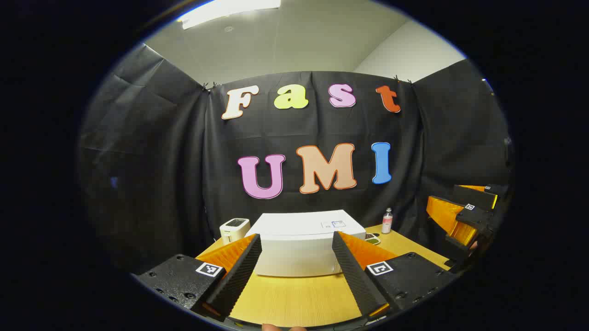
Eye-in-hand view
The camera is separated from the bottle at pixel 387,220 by 0.67 meters.
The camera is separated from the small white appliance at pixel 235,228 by 0.63 meters.
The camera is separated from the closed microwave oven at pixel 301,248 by 0.39 meters.
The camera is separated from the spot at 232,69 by 1.15 meters.
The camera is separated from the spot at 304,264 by 0.40 meters.
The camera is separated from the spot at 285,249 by 0.40 meters.
